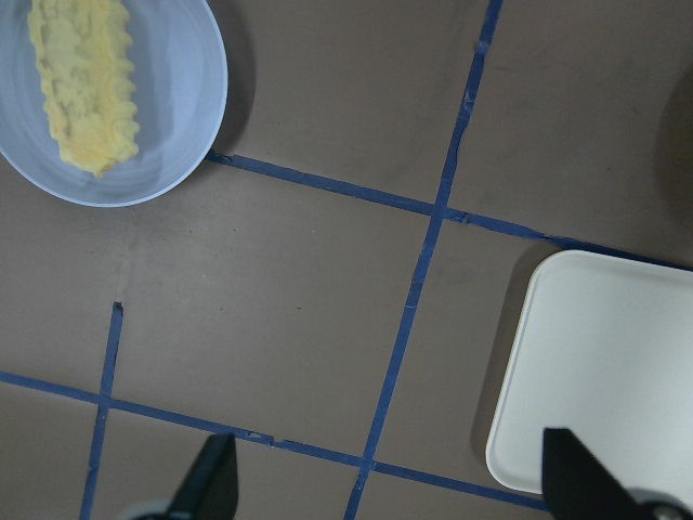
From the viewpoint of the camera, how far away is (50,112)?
365 millimetres

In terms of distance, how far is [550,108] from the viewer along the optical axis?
39.8cm

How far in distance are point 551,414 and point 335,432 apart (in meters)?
0.193

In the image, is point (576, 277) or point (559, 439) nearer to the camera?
point (559, 439)

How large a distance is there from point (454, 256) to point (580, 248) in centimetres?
10.5

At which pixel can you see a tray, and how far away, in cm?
[606,379], 43.7 cm

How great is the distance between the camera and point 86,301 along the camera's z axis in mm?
438

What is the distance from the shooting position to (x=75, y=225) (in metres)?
0.427

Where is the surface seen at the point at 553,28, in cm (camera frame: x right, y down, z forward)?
(15.8, -17.8, 38.7)

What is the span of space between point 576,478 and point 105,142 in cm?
36.4

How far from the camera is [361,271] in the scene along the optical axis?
427mm

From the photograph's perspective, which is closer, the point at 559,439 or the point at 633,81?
the point at 559,439

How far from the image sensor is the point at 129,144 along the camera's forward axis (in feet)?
1.228

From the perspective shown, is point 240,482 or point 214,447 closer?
point 214,447

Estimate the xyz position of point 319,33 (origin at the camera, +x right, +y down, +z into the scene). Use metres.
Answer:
(-0.022, -0.177, 0.392)

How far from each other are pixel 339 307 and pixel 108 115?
230 millimetres

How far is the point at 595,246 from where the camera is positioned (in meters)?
0.418

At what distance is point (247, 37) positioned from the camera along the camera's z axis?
1.295 feet
